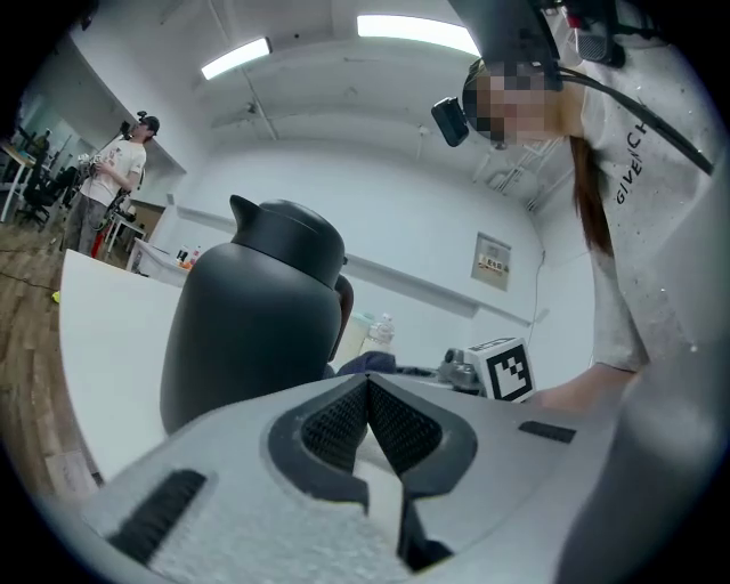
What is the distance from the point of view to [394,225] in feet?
5.77

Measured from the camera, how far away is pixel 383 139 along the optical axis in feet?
6.19

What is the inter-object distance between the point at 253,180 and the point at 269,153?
0.60m

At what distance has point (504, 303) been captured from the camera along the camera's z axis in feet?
5.16

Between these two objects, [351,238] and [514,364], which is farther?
[351,238]

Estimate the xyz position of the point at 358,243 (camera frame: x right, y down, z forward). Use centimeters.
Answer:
(-6.9, -48.4, 173.0)

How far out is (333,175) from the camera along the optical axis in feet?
6.30

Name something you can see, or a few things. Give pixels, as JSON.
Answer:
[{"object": "kettle", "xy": [252, 325]}]

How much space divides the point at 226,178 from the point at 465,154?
3536 mm

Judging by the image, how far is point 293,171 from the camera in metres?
1.97

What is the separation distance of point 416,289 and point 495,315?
93.0 cm

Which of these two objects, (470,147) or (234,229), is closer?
(470,147)

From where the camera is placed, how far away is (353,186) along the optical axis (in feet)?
6.15

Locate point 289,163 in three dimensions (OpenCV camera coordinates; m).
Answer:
(-1.081, -1.805, 2.005)

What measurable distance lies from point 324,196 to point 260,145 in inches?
75.53

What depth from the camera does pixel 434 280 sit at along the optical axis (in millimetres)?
1639

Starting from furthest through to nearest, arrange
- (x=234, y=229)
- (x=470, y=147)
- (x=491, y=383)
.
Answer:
(x=234, y=229) > (x=470, y=147) > (x=491, y=383)

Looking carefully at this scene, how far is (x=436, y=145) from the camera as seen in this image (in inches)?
67.53
